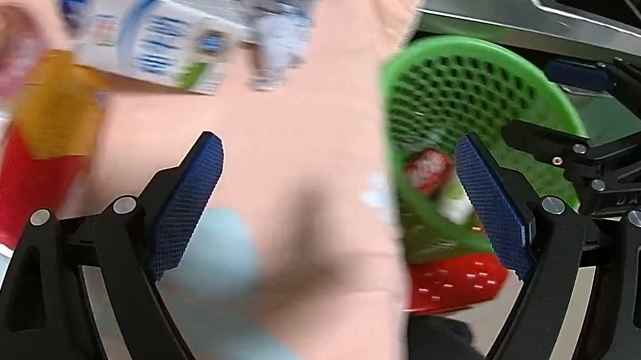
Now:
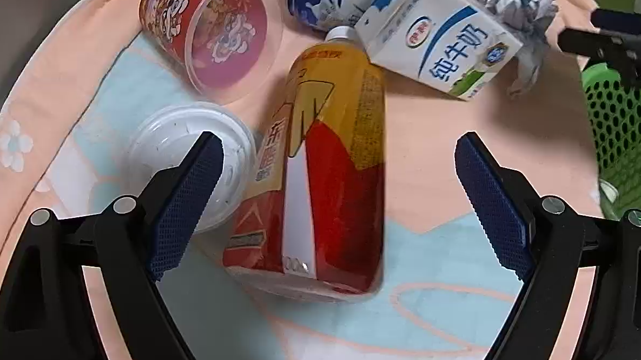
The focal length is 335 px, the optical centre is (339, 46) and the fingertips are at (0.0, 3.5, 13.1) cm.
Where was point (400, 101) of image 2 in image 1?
[143, 101]
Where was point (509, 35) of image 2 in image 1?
[222, 20]
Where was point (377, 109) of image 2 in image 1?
[71, 106]
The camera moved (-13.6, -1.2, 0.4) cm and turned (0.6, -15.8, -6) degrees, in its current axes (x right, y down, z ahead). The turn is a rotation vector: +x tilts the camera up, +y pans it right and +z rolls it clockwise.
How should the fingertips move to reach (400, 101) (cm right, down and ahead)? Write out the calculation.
Match in image 1: (143, 101)
Lens distortion: too large to triangulate
Depth by eye ~ 25.3 cm
Right of the camera = (x - centre x) * depth / focal length = (400 - 339) * 25.3 / 335 = 4.6 cm
Down from the camera = (y - centre y) * depth / focal length = (101 - 46) * 25.3 / 335 = 4.2 cm
Offset = (right, down, depth) - fingertips = (4.6, 4.2, 25.3) - (0.0, 3.5, 13.1) = (4.6, 0.7, 12.2) cm
Between the fingers? no
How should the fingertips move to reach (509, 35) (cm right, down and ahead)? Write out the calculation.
Match in image 1: (222, 20)
Lens distortion: too large to triangulate
Depth by eye ~ 21.6 cm
Right of the camera ~ 12.1 cm
Down from the camera ~ -0.8 cm
Offset = (right, down, depth) - fingertips = (12.1, -0.8, 21.6) - (0.0, 3.5, 13.1) = (12.1, -4.3, 8.5) cm
Between the fingers? no
